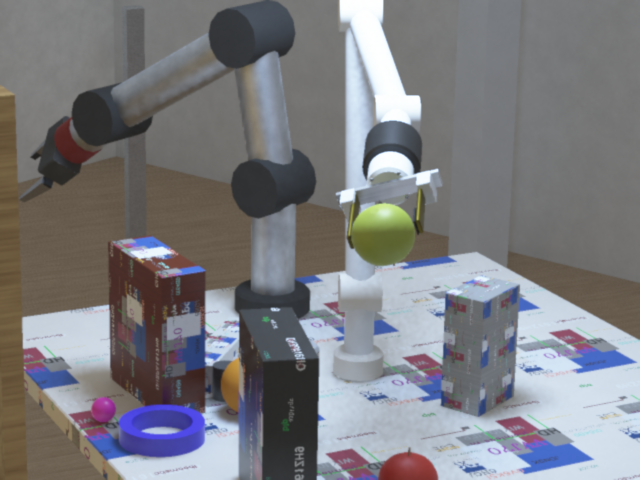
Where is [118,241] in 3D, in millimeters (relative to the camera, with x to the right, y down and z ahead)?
(-265, 2, 2377)

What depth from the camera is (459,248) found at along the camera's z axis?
567.9 cm

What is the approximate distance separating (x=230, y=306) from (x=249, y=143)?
26.3cm

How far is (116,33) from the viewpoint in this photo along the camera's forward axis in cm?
680.5

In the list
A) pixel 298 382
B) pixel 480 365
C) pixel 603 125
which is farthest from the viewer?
pixel 603 125

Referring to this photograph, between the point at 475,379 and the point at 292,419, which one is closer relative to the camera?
the point at 292,419

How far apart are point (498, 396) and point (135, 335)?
1.576 ft

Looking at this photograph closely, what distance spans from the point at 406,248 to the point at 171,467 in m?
0.396

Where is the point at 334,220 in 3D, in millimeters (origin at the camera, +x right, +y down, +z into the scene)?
(50, -67, 6207)

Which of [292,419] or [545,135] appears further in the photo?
[545,135]

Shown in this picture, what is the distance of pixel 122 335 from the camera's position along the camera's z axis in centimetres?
237.8

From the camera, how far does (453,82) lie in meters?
5.899

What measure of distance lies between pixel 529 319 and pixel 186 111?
161.66 inches

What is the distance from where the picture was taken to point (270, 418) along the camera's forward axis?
6.419 feet

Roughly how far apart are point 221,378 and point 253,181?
366 millimetres

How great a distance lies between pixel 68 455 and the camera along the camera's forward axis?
4329 millimetres

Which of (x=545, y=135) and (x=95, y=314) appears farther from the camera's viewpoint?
(x=545, y=135)

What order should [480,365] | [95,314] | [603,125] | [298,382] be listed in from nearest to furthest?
[298,382]
[480,365]
[95,314]
[603,125]

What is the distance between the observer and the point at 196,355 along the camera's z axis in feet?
7.544

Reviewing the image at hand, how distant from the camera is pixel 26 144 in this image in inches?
258.70

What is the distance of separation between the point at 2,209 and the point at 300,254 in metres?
4.339

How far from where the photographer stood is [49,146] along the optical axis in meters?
2.871

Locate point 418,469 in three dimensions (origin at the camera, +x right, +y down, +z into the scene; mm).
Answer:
(111, 260, 2044)
